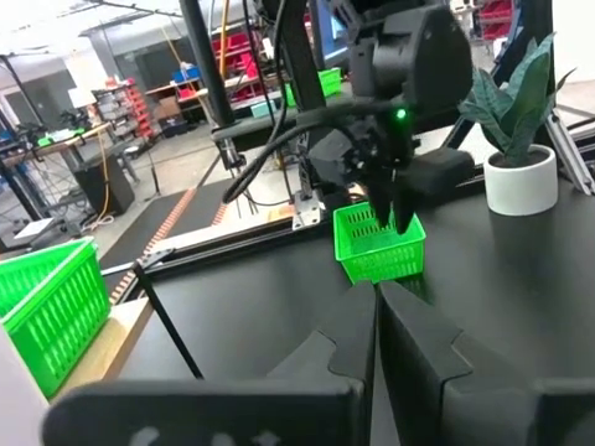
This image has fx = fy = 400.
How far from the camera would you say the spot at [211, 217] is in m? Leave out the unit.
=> 2.95
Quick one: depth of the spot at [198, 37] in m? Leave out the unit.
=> 0.92
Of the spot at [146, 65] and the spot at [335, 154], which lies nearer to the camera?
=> spot at [335, 154]
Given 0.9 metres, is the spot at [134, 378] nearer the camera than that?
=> yes
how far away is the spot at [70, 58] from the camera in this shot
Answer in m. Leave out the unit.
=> 4.12
